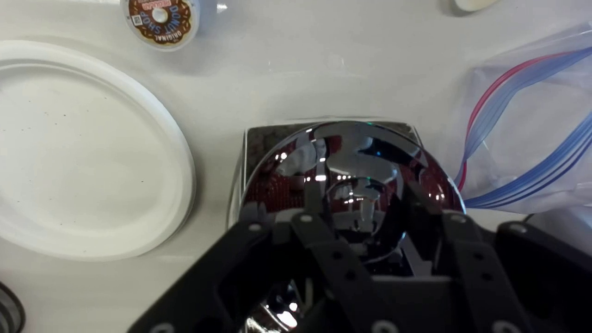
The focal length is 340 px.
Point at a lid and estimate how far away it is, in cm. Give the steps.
Pixel: (163, 20)
Edge pixels: (128, 25), (198, 25)
Span in the image = 198 - 128 = 70 px
Actual span: about 4.6 cm
Depth = focal length * actual span / span in the image = 340 * 4.6 / 70 = 22.3 cm
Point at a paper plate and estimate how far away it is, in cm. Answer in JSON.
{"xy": [97, 172], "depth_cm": 32.9}
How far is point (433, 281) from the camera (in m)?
0.096
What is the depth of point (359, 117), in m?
0.322
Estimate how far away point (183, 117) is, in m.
0.311
